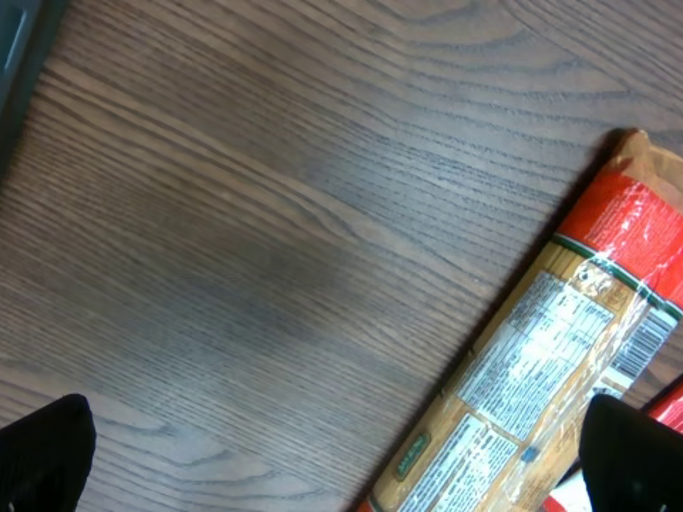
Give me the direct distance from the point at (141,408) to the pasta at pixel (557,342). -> 23.3 cm
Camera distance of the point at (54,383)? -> 26.1 cm
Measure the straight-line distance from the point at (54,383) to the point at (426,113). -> 25.7 cm
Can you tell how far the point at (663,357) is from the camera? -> 27.6 cm
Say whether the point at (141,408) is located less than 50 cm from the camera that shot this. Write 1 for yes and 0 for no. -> 1
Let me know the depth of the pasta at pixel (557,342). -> 23.6 cm
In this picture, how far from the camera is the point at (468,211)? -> 25.3 cm
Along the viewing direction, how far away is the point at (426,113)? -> 24.2 cm
